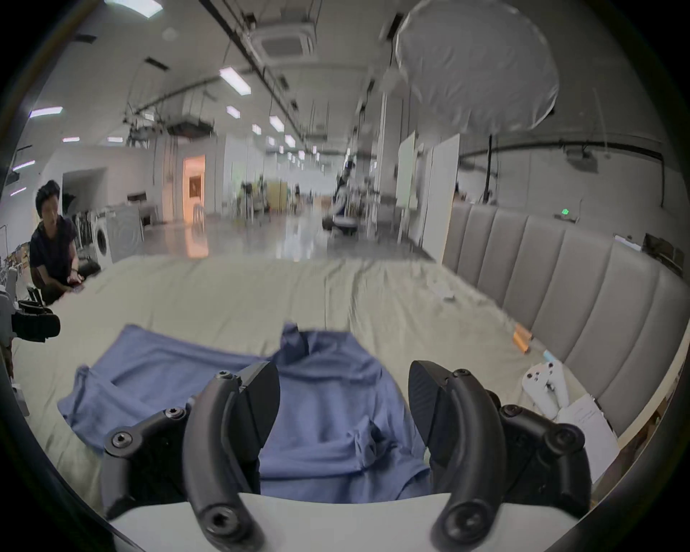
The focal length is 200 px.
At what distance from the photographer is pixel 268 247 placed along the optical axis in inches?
124.22

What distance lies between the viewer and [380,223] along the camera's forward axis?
5248 mm

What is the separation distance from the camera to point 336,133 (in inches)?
242.94

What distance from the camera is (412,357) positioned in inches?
15.66

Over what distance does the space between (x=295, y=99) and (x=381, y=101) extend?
296.5cm

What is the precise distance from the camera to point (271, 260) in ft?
2.996

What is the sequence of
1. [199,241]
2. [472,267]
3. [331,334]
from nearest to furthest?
1. [331,334]
2. [472,267]
3. [199,241]

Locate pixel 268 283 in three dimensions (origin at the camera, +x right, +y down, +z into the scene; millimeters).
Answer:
(-268, 26, 681)

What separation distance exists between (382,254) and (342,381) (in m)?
2.817

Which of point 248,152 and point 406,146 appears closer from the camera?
point 406,146

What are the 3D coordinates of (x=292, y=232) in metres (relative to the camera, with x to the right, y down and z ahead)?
(-1.147, -0.952, 4.297)

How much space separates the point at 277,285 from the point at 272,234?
3766 millimetres

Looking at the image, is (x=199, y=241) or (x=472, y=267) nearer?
(x=472, y=267)

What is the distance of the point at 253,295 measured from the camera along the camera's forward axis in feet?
1.944

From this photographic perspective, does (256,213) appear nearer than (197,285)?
No

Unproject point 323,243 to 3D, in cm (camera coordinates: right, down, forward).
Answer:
(-34.2, -51.4, 319.1)

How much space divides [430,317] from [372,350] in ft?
0.755

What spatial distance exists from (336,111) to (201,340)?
318.05 inches

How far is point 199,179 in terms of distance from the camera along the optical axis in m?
5.373

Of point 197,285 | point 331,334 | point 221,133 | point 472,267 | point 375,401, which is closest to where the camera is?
point 375,401

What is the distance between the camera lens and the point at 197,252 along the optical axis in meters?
2.762

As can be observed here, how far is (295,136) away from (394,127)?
3.576 meters

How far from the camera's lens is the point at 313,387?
31.4cm
